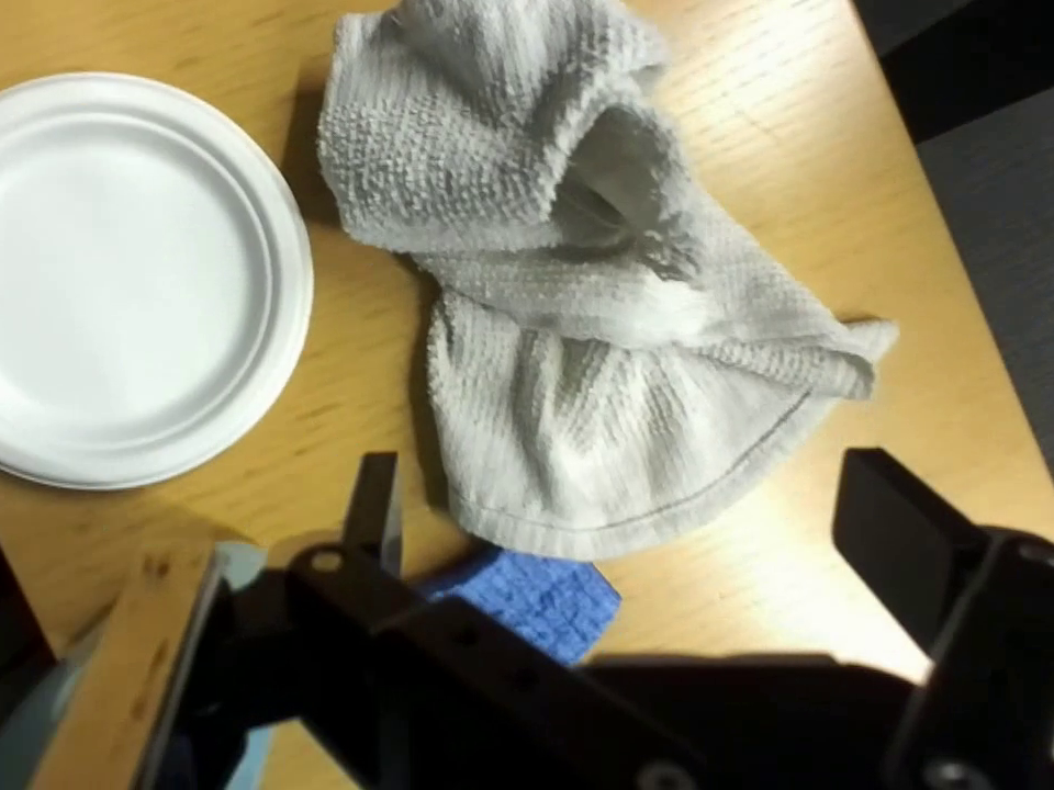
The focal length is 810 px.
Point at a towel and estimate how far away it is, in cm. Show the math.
Location: (549, 596)
Edges: (471, 561), (604, 628)
Span in pixels = sqrt((604 - 471)^2 + (628 - 561)^2) = 149 px
Real span ≈ 7.1 cm
Depth = focal length * real span / span in pixels = 810 * 7.1 / 149 = 38.6 cm
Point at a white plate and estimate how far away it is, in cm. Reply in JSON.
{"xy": [96, 270], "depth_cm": 34.2}
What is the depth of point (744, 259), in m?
0.349
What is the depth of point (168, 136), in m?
0.338
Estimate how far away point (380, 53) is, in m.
0.302
